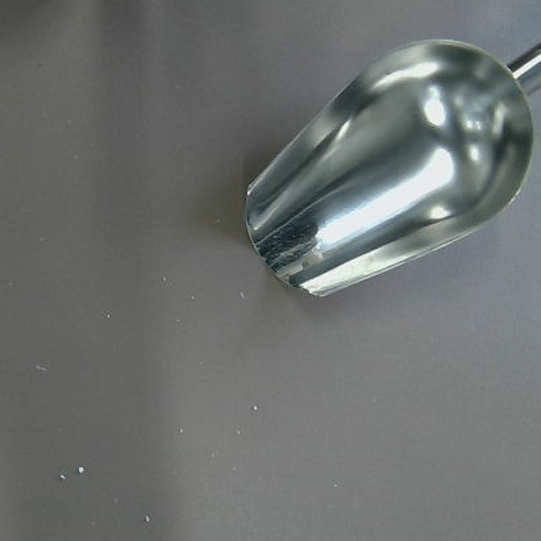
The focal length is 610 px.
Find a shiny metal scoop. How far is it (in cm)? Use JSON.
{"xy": [417, 153], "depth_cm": 30.9}
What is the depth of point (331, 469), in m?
0.34
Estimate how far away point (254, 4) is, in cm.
33.8
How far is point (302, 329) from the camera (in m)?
0.34
